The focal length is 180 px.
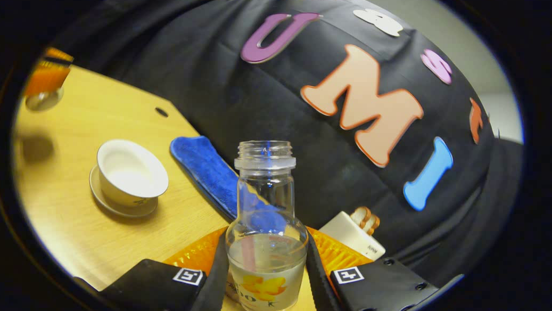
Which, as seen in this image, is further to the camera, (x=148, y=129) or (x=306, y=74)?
(x=306, y=74)

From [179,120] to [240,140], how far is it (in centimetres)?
25.2

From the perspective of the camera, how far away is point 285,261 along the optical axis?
90 mm

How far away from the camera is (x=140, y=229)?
0.485 feet

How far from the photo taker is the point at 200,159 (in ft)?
1.29

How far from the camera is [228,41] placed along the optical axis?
20.16 inches

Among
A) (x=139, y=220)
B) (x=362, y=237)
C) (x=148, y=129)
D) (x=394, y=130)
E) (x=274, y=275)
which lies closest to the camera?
(x=274, y=275)

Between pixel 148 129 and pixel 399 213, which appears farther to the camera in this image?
pixel 399 213

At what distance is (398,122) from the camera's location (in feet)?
1.53

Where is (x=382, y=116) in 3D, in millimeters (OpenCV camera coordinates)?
(356, -146, 472)

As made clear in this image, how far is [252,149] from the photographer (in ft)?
0.33

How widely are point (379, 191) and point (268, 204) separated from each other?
545 mm

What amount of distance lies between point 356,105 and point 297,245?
0.52 meters

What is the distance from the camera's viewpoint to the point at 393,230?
0.48m

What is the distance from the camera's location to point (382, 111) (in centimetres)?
47.0

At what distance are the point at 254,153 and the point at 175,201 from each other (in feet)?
0.81

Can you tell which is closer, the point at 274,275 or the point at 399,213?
the point at 274,275

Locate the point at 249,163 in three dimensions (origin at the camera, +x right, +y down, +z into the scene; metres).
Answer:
(-0.016, 0.005, 0.100)

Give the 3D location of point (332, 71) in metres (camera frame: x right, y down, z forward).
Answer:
(0.192, -0.316, 0.480)

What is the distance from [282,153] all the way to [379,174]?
20.64 inches

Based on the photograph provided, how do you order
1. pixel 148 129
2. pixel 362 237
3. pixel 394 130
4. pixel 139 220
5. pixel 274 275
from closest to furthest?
1. pixel 274 275
2. pixel 139 220
3. pixel 362 237
4. pixel 148 129
5. pixel 394 130

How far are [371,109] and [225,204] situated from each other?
0.52 metres

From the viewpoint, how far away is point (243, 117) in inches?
21.47
